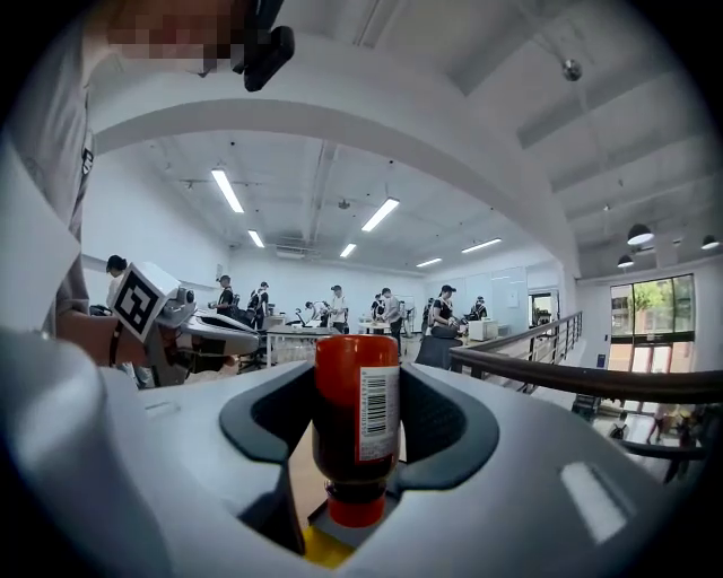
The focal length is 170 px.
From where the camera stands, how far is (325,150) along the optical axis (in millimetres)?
2282

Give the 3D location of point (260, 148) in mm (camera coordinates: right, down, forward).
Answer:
(-1655, -2201, 2110)

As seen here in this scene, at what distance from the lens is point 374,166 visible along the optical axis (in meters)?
2.840

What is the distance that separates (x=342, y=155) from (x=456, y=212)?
3.362 meters

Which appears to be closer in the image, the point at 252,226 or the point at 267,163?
the point at 267,163

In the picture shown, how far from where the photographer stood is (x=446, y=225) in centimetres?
482.6

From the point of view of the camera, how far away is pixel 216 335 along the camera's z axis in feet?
0.513

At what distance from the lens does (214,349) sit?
0.509 feet

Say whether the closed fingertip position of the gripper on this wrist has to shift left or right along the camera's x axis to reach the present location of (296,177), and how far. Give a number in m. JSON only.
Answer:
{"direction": "left", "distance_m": 1.271}

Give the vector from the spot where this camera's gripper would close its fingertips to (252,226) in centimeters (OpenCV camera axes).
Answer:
(-340.2, -181.9, 455.1)

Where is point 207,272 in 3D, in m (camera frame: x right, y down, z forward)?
(-4.602, -0.301, 4.056)

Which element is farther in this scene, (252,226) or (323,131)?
(252,226)

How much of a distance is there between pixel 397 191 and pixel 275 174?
2.580 meters

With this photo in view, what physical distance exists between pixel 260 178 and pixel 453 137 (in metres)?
3.436

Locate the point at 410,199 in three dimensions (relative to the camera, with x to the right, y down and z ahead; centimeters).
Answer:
(117.6, -200.5, 376.4)

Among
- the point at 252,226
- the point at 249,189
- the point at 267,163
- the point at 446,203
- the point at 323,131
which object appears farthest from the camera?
the point at 252,226

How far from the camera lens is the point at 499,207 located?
52.95 inches

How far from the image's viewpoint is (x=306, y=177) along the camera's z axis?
9.438 feet

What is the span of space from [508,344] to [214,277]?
22.638 feet

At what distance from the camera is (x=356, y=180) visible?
3232 millimetres

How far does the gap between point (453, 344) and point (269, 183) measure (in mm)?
4200

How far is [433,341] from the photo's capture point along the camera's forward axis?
6.333 feet

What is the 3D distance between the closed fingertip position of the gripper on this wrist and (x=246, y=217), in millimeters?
5522

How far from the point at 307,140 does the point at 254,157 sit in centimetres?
106.9

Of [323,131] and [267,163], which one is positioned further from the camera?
[267,163]

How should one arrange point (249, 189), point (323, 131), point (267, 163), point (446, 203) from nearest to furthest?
point (323, 131) < point (267, 163) < point (249, 189) < point (446, 203)
